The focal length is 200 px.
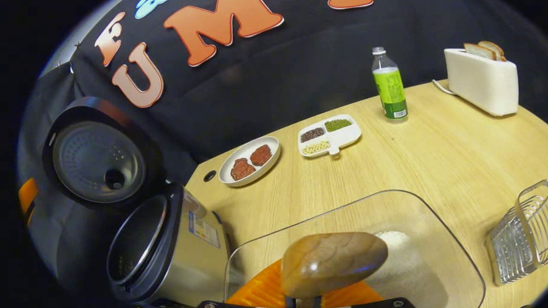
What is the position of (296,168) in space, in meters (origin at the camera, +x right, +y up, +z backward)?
(0.053, -0.038, -0.448)

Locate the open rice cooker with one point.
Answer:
[166, 254]

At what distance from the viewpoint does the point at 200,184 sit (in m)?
0.662

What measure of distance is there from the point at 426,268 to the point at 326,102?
629 mm

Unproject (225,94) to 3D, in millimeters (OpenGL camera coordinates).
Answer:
(-184, 248, -674)

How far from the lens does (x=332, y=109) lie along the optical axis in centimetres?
66.3

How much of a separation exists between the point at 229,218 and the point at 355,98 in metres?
0.586

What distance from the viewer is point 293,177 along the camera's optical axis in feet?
1.389

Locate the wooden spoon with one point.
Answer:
(334,264)

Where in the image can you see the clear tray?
(446,251)

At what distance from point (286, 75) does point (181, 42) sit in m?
0.422

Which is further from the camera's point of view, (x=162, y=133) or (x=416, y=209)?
(x=162, y=133)

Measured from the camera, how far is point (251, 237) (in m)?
0.329

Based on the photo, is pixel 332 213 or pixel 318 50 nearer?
pixel 332 213

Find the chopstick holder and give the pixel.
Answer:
(531, 232)

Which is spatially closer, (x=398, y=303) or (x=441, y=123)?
(x=398, y=303)

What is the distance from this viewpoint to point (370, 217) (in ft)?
0.787

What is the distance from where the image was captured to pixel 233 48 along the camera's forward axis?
55.9 cm

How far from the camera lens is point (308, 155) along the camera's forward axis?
1.477 feet

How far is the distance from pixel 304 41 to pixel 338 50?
114 mm

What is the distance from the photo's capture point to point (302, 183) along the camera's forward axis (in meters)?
0.392
